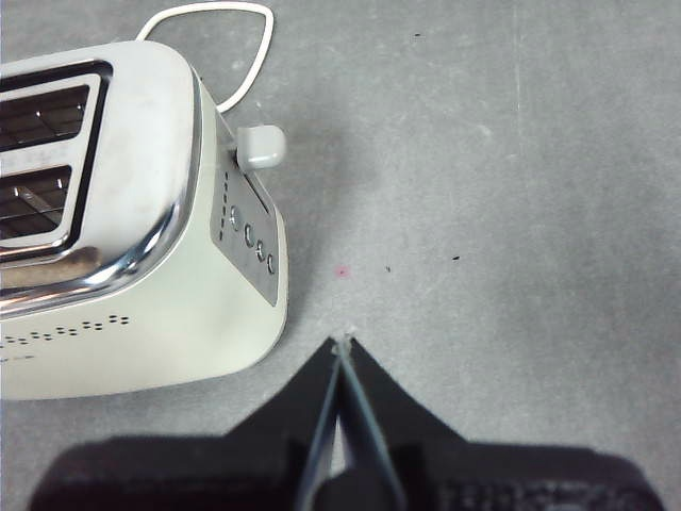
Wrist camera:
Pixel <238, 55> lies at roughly 51 cm from the camera.
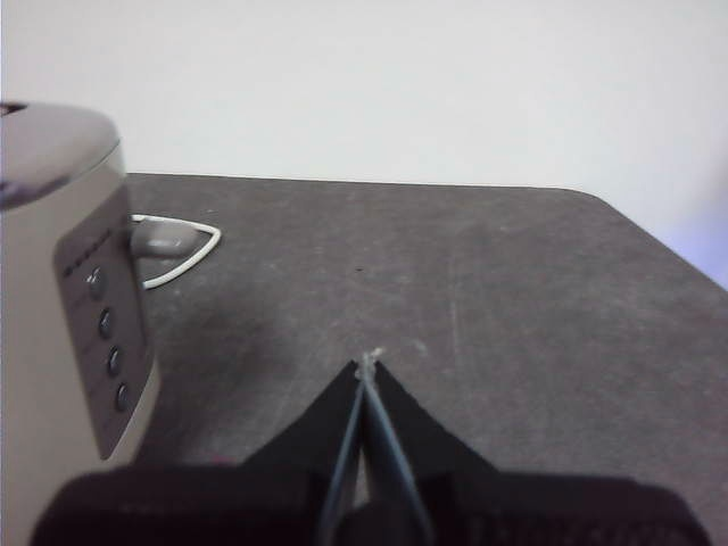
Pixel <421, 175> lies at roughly 77 cm from the camera.
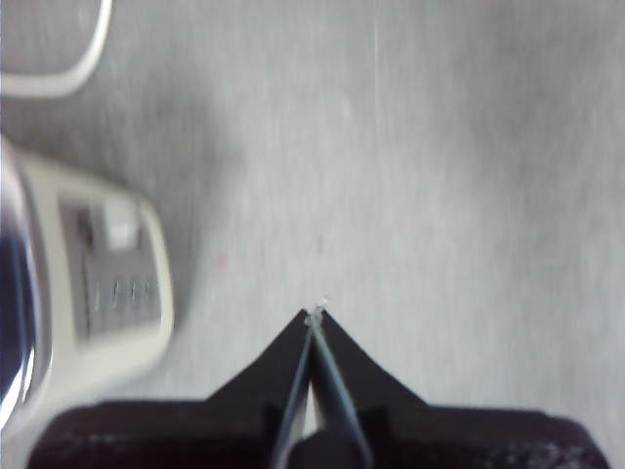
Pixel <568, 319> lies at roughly 36 cm from the camera.
